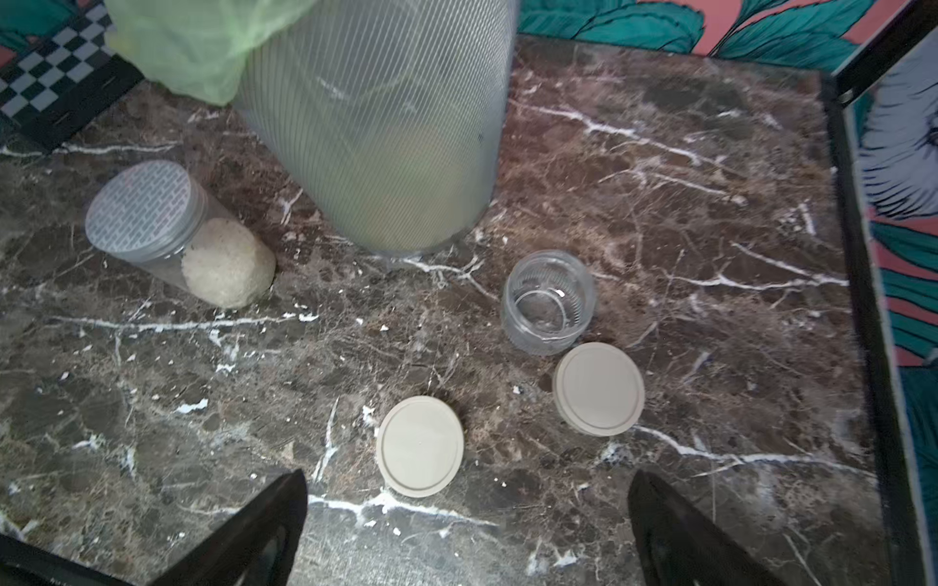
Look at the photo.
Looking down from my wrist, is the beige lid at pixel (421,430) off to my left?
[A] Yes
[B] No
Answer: [A]
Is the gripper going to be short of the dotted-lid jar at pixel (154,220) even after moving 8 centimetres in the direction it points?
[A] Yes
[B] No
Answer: [A]
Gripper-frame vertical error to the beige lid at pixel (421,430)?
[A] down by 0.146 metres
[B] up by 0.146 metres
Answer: [A]
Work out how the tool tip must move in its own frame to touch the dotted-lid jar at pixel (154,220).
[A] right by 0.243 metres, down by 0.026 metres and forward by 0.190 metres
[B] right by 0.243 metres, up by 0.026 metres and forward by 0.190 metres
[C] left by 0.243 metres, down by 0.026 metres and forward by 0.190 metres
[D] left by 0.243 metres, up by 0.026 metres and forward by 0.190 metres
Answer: [D]
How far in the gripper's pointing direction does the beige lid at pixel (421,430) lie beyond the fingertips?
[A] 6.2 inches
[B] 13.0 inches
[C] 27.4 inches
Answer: [A]
